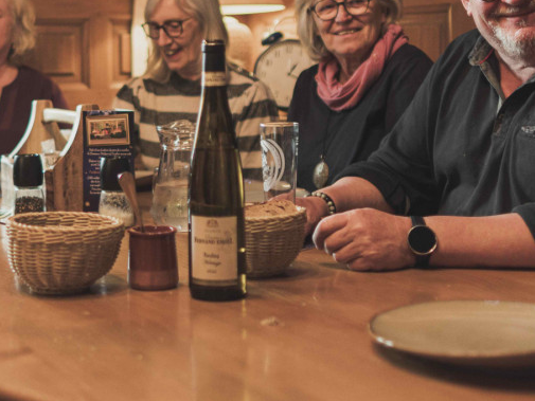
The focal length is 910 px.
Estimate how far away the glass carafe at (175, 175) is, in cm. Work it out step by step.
Edge pixels: (185, 119), (177, 230)
True size ≈ 20.3 cm
Size in the image = √((185 - 177)² + (230 - 119)²) = 111 px
Distance = focal length × true size / size in the image = 910 × 20.3 / 111 = 166.4 cm
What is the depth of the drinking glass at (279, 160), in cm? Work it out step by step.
Edge pixels: (279, 121), (279, 196)
True size ≈ 13.1 cm
Size in the image = 196 - 121 = 75 px
Distance = focal length × true size / size in the image = 910 × 13.1 / 75 = 158.9 cm
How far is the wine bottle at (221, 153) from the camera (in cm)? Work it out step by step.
Edge pixels: (217, 39), (217, 299)
True size ≈ 33.8 cm
Size in the image = 299 - 39 = 260 px
Distance = focal length × true size / size in the image = 910 × 33.8 / 260 = 118.3 cm
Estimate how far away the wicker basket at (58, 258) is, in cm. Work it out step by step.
Edge pixels: (6, 230), (125, 230)
True size ≈ 15.5 cm
Size in the image = 125 - 6 = 119 px
Distance = focal length × true size / size in the image = 910 × 15.5 / 119 = 118.5 cm
